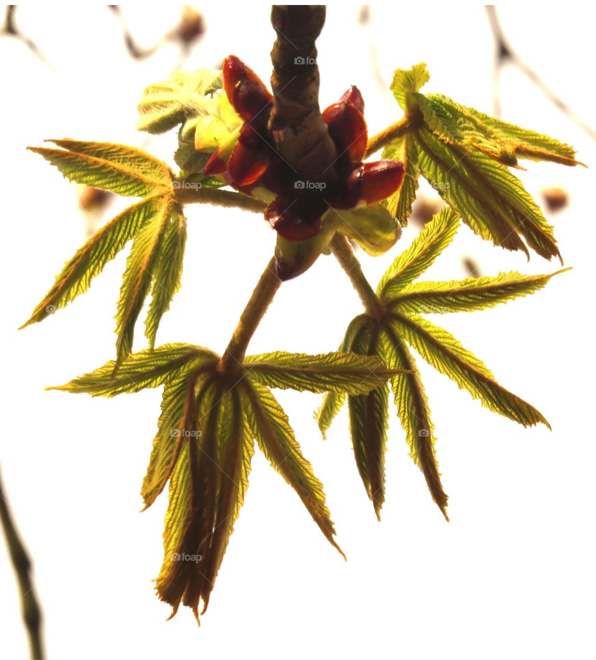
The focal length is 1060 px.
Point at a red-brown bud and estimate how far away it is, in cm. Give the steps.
Location: (373, 182)
Edges: (346, 198), (403, 165)
Apparent span = √((403 − 346)² + (198 − 165)²) = 66 px
True span ≈ 1.4 cm
Distance from the camera = focal length × true span / apparent span = 1060 × 1.4 / 66 = 22.5 cm
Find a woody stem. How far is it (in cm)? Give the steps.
Location: (250, 319)
Edges: (225, 373), (274, 258)
Apparent span = √((274 − 225)² + (373 − 258)²) = 125 px
True span ≈ 3.0 cm
Distance from the camera = focal length × true span / apparent span = 1060 × 3.0 / 125 = 25.4 cm
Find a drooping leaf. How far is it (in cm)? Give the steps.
Location: (191, 503)
Edges: (171, 616), (207, 383)
Apparent span = √((207 − 171)² + (616 − 383)²) = 236 px
True span ≈ 5.6 cm
Distance from the camera = focal length × true span / apparent span = 1060 × 5.6 / 236 = 25.2 cm
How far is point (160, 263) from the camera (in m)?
0.25
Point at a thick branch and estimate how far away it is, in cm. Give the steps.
Location: (299, 90)
Edges: (293, 4), (306, 175)
Apparent span = √((306 − 293)² + (175 − 4)²) = 171 px
True span ≈ 3.3 cm
Distance from the camera = focal length × true span / apparent span = 1060 × 3.3 / 171 = 20.5 cm
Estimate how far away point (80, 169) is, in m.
0.26
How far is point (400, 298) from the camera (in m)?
0.27
